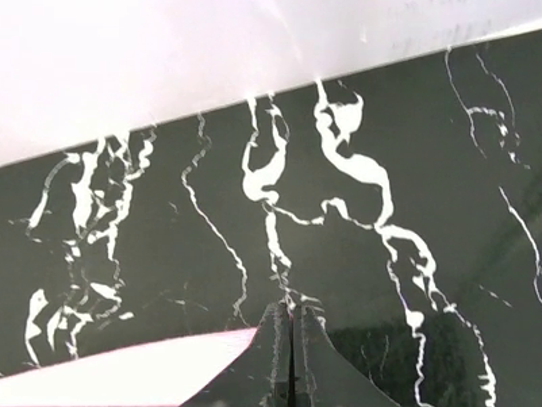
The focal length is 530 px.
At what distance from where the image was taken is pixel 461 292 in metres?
0.210

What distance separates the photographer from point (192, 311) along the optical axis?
0.229 m

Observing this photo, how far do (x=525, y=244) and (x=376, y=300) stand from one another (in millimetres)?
66

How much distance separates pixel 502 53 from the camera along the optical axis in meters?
0.245

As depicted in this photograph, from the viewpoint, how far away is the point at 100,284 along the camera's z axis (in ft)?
0.794

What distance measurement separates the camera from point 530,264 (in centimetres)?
20.9

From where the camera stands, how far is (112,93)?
241 mm

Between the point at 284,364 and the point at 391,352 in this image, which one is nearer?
the point at 284,364

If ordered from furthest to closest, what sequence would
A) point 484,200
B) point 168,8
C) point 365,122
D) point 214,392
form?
point 365,122 → point 484,200 → point 168,8 → point 214,392

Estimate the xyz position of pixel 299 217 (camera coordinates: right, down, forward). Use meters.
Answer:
(0.013, 0.006, 0.235)

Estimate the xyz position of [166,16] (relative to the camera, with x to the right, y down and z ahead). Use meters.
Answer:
(-0.038, -0.069, 0.205)

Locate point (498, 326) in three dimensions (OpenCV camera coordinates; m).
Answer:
(0.090, 0.049, 0.203)

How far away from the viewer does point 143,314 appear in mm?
233

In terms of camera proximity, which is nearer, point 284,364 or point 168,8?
point 284,364

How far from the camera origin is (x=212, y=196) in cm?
24.7

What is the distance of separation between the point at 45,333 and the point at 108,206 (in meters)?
0.065

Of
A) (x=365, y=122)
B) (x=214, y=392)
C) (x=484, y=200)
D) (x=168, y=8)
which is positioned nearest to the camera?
(x=214, y=392)

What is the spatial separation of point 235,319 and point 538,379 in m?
0.124

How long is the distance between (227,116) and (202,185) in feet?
0.121

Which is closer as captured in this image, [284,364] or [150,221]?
[284,364]

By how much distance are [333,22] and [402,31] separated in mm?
34

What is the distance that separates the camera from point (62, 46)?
20.9 cm

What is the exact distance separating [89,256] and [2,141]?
0.069 m
